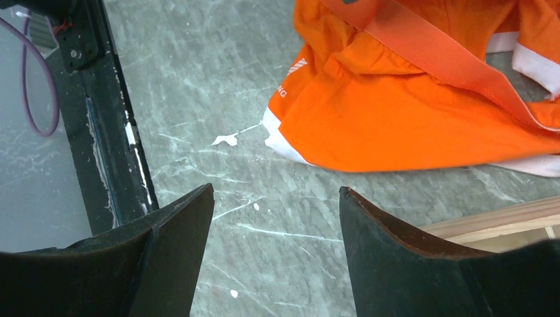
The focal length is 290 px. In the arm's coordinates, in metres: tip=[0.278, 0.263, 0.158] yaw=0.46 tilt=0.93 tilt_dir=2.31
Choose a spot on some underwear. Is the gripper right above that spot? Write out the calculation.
Underwear: at (391, 100)
Spot straight below the gripper: (331, 177)
Offset right in the picture ≈ 0.057 m
Offset up in the picture ≈ 0.066 m
Picture right, in the arm's axes = (cos(yaw), sin(yaw)) = (cos(0.46), sin(0.46)) = (0.896, 0.444)
Picture up, in the arm's axes = (-sin(yaw), cos(yaw)) = (-0.444, 0.896)
Move = offset right × picture right + offset up × picture up = 0.057 × (0.896, 0.444) + 0.066 × (-0.444, 0.896) = (0.022, 0.084) m
Target = tip + move = (0.278, 0.263) + (0.022, 0.084) = (0.300, 0.347) m
Distance to move = √(0.022² + 0.084²) = 0.087 m
Lined up (within 0.02 m)? 0.087 ≥ 0.02, so no
